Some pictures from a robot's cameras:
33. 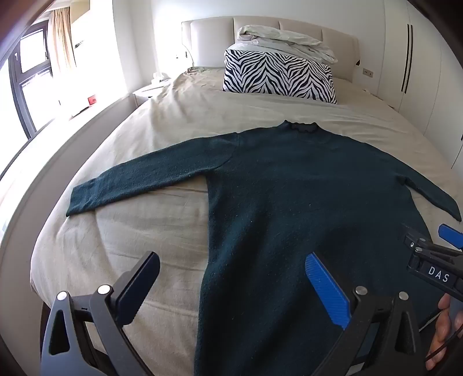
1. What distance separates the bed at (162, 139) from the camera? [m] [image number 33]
~0.446 m
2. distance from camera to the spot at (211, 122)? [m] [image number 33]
~0.504 m
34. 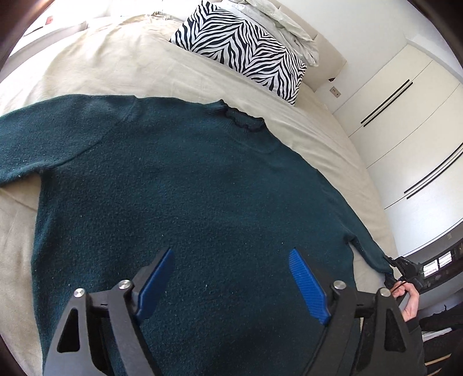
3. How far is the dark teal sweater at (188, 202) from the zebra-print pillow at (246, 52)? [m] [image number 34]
~0.691 m
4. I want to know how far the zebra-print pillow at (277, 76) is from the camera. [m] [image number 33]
~0.718 m
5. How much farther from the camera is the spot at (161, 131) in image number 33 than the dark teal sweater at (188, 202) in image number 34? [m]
0.302 m
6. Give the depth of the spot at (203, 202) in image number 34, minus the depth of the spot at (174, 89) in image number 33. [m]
-0.671 m
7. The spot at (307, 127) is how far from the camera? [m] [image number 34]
~0.578 m
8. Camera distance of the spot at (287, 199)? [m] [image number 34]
~0.268 m
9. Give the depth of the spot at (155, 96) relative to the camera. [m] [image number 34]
~0.239 m
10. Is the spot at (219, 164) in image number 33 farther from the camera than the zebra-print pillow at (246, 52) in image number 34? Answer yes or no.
No
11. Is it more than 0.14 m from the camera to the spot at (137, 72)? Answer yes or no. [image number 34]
Yes
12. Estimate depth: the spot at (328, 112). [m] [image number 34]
~1.123 m
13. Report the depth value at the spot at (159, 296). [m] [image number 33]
~0.195 m
